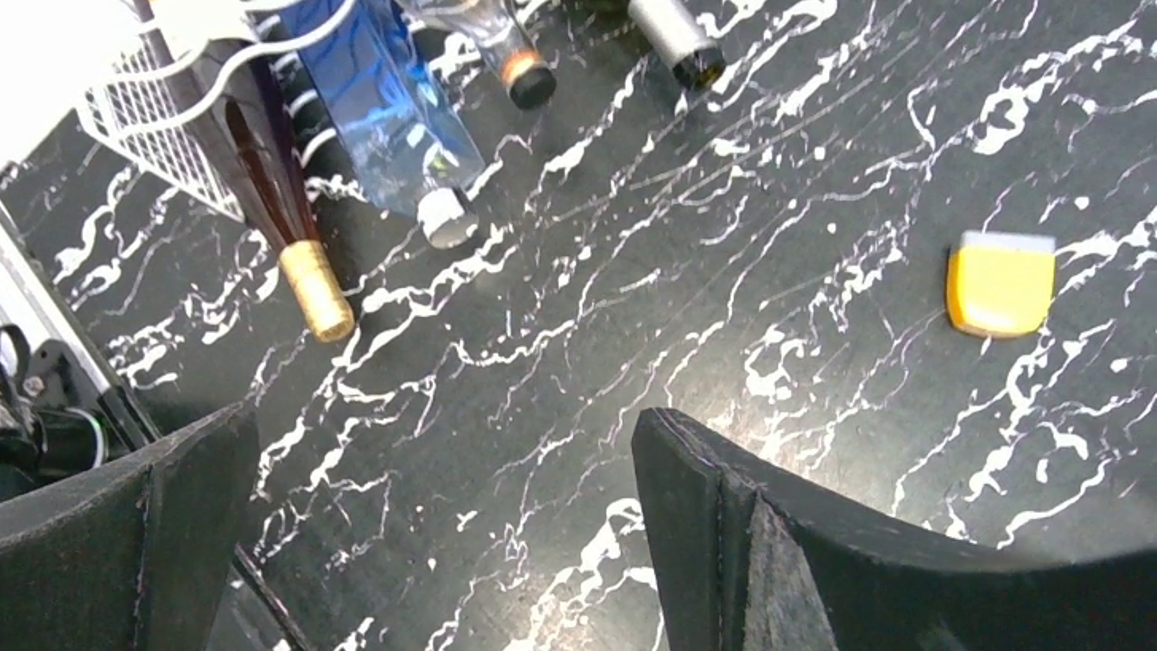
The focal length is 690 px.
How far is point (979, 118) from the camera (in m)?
0.40
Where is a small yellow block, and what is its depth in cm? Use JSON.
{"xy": [1000, 272], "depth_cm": 36.0}
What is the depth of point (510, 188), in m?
0.47
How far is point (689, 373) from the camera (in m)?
0.41
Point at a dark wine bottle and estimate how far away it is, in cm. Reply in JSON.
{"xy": [241, 132], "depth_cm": 47.0}
